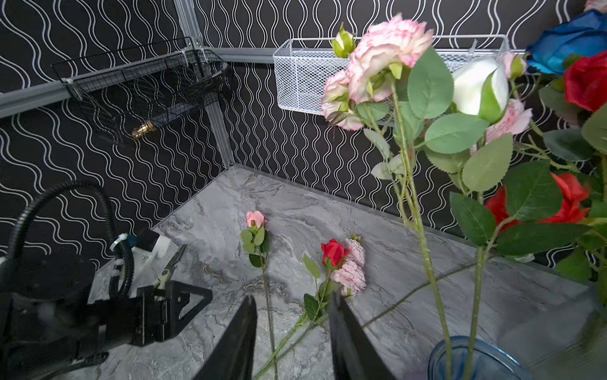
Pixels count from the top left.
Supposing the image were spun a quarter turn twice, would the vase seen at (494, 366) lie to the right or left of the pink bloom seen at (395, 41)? Left.
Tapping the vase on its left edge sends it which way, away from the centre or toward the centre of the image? Away from the centre.
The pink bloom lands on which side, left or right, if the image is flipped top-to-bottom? Right.
